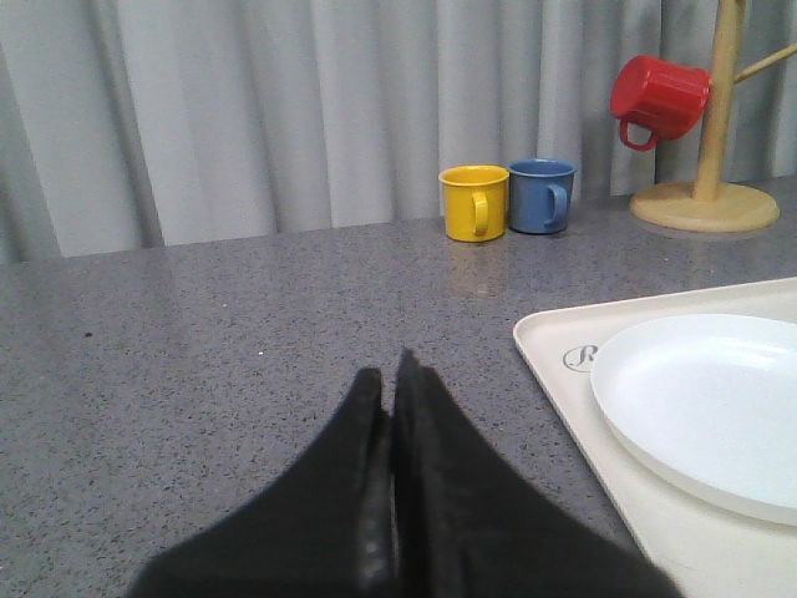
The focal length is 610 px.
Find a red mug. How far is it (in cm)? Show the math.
Pixel: (660, 96)
Edges: (611, 95), (700, 116)
Size in pixels = sqrt((700 - 611)^2 + (116 - 95)^2) = 91 px
Physical size: about 9.3 cm
Depth = focal length * physical size / size in pixels = 610 * 9.3 / 91 = 62.3 cm
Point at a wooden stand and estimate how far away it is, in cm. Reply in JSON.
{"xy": [706, 204], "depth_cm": 69.4}
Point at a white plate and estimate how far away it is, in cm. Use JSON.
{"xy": [695, 391], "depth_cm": 39.5}
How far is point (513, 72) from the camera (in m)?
0.72
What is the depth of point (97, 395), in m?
0.45
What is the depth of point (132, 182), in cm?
71.2
